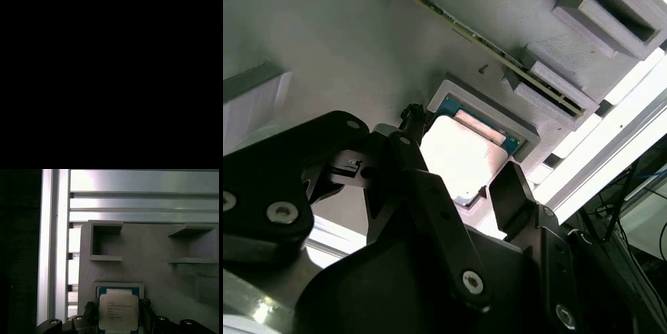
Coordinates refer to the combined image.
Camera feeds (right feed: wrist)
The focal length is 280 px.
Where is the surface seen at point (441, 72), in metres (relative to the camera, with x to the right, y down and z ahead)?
(-0.001, -0.045, 0.136)

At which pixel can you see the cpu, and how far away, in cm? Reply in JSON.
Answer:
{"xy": [456, 156], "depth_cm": 14.3}

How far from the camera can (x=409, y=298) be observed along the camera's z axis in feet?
0.202

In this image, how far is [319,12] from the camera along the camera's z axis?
12.3 cm

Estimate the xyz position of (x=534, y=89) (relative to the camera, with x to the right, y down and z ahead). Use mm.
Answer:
(38, -31, 115)

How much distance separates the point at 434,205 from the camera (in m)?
0.082

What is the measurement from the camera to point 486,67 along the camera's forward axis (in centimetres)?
13.3

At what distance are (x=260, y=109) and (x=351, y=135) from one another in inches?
2.64

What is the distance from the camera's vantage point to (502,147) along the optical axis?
0.142m

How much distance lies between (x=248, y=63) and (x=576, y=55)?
16.2 cm

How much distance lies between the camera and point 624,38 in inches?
3.98

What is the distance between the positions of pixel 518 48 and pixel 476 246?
93 millimetres

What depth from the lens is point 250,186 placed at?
2.52 inches

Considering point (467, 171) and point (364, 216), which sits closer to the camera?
point (467, 171)

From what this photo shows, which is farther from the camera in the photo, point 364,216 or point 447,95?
point 364,216

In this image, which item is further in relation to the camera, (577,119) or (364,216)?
(364,216)

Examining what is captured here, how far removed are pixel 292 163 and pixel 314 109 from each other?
8.4cm

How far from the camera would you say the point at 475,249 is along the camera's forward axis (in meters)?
0.074
